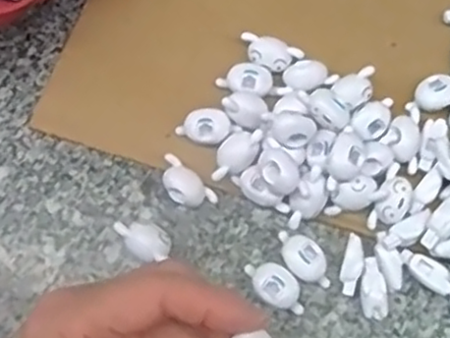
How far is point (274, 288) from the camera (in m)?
0.335
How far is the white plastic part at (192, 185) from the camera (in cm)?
36.0
